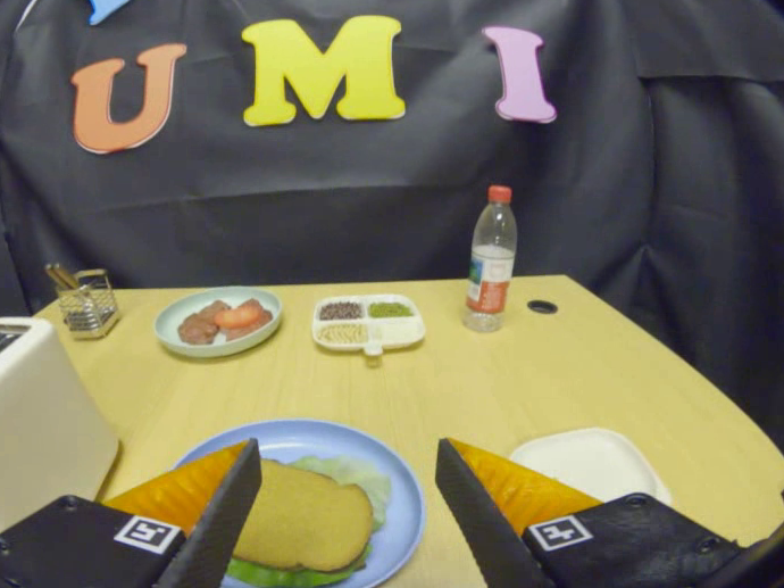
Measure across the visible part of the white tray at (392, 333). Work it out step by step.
Physical span: about 16.5 cm
Edges: (311, 327), (422, 322)
Span in pixels = sqrt((422 - 311)^2 + (327 - 322)^2) = 111 px
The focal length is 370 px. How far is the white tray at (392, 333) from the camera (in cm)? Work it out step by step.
Distance from the camera = focal length * physical span / span in pixels = 370 * 16.5 / 111 = 55.0 cm
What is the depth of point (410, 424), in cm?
34.6
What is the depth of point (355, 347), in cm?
48.0
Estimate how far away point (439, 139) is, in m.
0.748
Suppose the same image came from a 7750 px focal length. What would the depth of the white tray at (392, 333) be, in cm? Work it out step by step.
Distance from the camera = focal length * physical span / span in pixels = 7750 * 16.5 / 111 = 1152.0 cm
